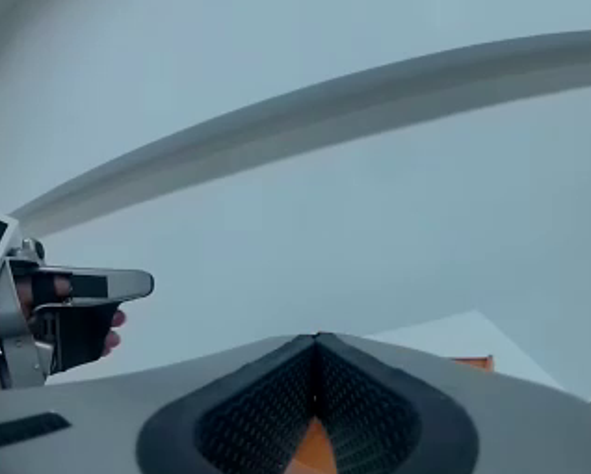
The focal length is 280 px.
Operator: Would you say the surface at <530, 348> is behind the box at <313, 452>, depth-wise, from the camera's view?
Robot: yep
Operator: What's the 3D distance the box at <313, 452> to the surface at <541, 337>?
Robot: about 938 mm
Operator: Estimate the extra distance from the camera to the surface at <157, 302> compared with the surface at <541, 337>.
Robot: about 382 mm
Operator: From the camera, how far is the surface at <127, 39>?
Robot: about 922 mm
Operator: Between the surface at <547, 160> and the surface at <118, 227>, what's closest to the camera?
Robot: the surface at <547, 160>
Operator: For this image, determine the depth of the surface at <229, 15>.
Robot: about 797 mm
